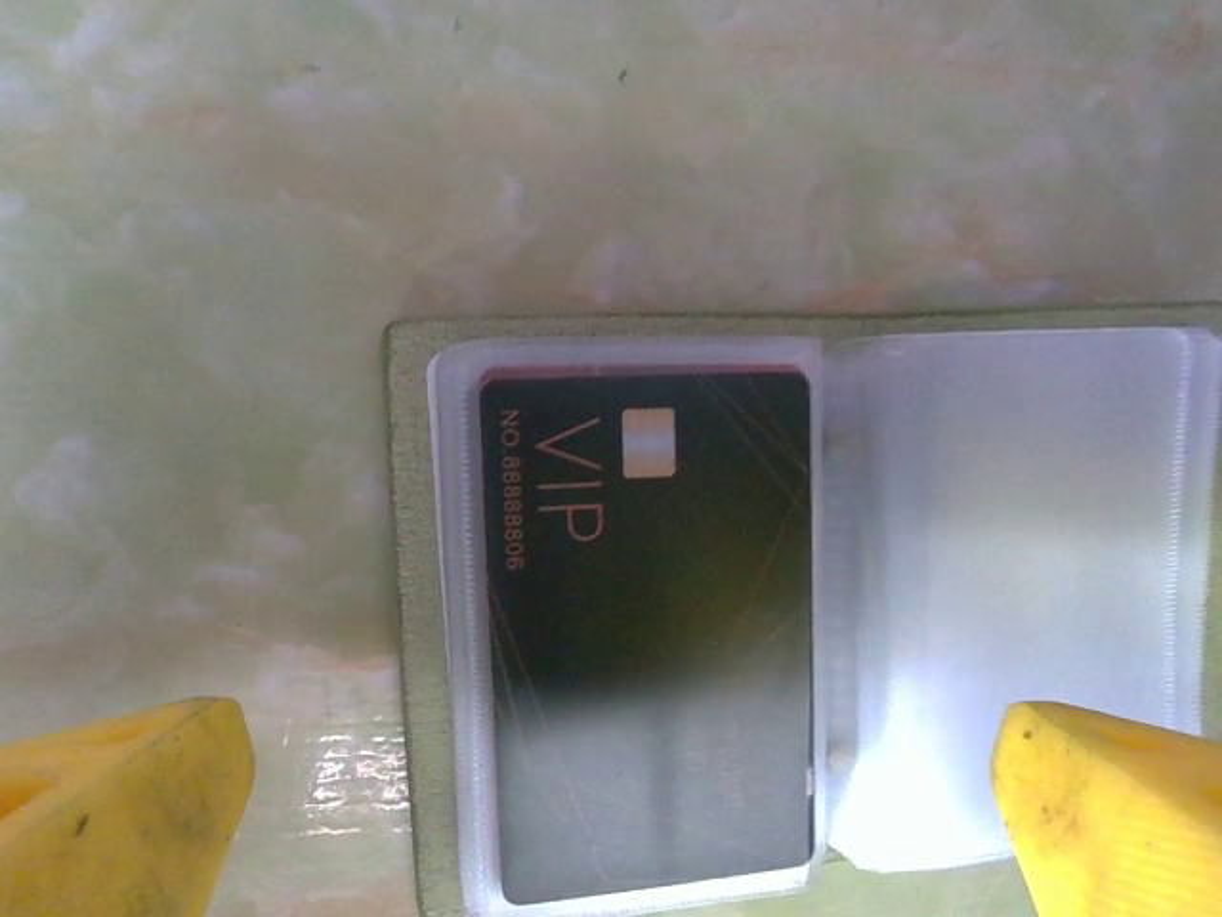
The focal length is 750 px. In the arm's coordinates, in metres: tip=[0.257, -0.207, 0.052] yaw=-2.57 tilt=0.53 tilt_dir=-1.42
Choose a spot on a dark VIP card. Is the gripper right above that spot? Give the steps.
Dark VIP card: at (646, 497)
Going straight down, the gripper lands at: (582, 636)
Offset right in the picture ≈ 0.010 m
Offset up in the picture ≈ 0.023 m
Picture right, in the arm's axes = (cos(yaw), sin(yaw)) = (cos(-2.57), sin(-2.57)) = (-0.841, -0.541)
Picture up, in the arm's axes = (-sin(yaw), cos(yaw)) = (0.541, -0.841)
Move = offset right × picture right + offset up × picture up = 0.010 × (-0.841, -0.541) + 0.023 × (0.541, -0.841) = (0.004, -0.025) m
New position = tip + move = (0.257, -0.207) + (0.004, -0.025) = (0.261, -0.232) m
Length of the move = √(0.004² + (-0.025)²) = 0.025 m
Lined up (within 0.02 m)? 0.025 ≥ 0.02, so no
